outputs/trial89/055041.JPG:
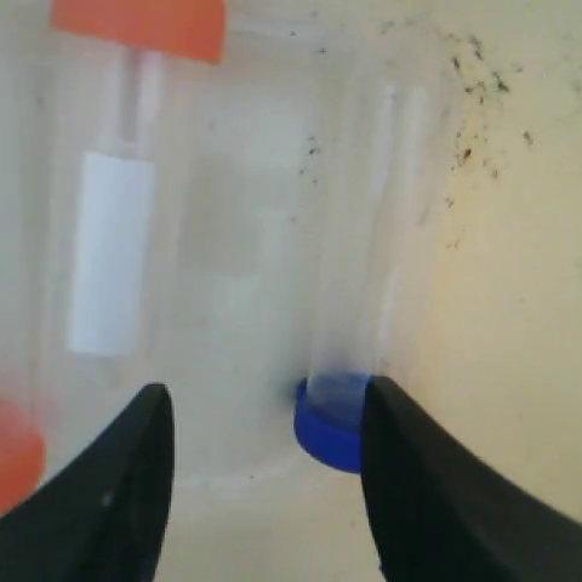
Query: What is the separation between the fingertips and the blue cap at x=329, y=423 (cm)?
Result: 4.2 cm
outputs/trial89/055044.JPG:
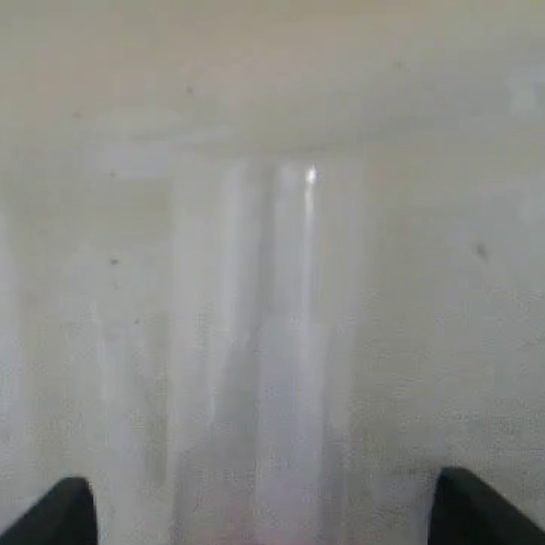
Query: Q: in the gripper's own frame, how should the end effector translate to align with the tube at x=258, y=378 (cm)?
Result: Left 0.0 cm; up 2.2 cm
